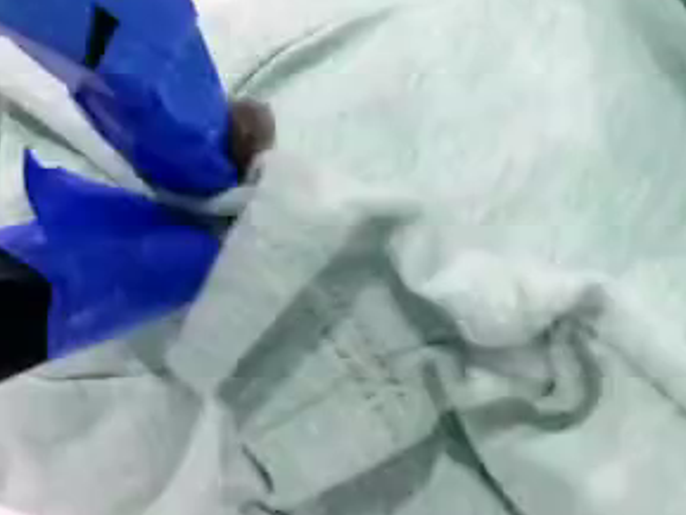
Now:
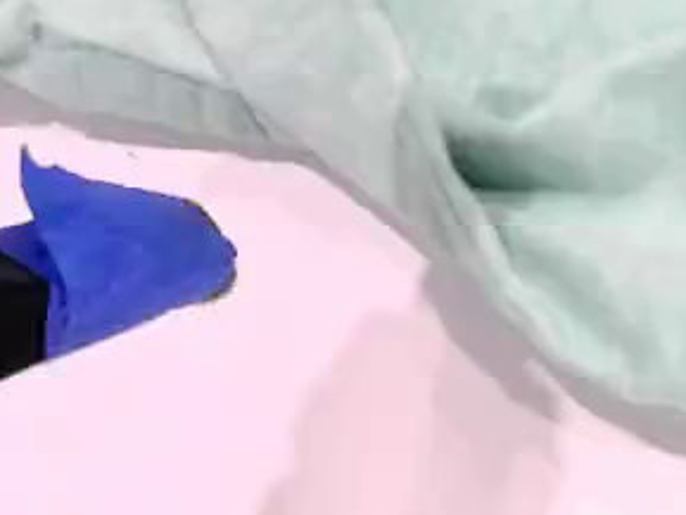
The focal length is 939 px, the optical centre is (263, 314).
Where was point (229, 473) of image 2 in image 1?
out of view
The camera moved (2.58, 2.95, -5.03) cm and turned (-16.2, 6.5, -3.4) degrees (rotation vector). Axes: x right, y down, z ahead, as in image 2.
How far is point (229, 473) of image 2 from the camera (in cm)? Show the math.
Same point in image 1: out of view, so can't triangulate
Depth ~ 16.2 cm
